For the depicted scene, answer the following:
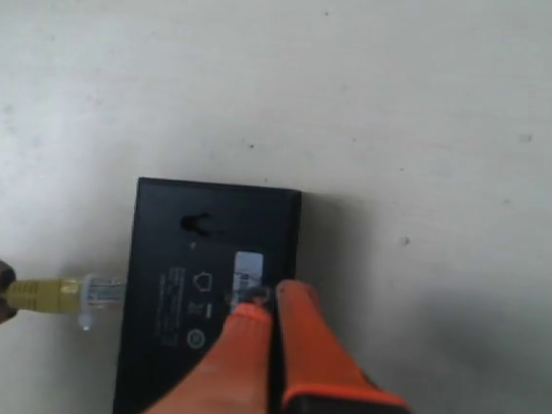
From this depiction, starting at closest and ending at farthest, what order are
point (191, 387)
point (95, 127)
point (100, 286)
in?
point (191, 387) < point (100, 286) < point (95, 127)

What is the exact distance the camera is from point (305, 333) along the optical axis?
92 millimetres

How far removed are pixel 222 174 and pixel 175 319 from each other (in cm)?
5.5

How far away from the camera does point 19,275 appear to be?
0.20 meters

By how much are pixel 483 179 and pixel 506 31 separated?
0.05 m

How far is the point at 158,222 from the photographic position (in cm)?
15.2

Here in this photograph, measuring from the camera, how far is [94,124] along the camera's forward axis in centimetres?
18.9

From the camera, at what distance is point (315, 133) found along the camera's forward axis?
0.549ft

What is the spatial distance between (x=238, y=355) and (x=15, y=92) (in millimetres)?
169

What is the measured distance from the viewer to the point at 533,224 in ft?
0.49

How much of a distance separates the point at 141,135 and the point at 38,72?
0.05 meters

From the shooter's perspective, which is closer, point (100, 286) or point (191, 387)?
point (191, 387)

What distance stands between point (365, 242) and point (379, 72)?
0.06 meters

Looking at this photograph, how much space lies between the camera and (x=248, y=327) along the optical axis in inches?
3.68

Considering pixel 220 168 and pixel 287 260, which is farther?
pixel 220 168

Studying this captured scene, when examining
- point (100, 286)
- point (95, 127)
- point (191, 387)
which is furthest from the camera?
point (95, 127)

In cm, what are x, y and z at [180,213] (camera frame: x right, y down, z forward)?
(-3.0, 0.2, 15.1)

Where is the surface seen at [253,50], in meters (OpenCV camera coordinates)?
(-0.008, -0.057, 0.173)

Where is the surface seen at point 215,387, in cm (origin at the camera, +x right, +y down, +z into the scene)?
(-0.9, 2.7, 7.3)

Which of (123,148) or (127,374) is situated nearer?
(127,374)

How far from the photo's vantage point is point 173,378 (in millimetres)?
150

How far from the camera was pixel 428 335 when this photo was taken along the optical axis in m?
0.16
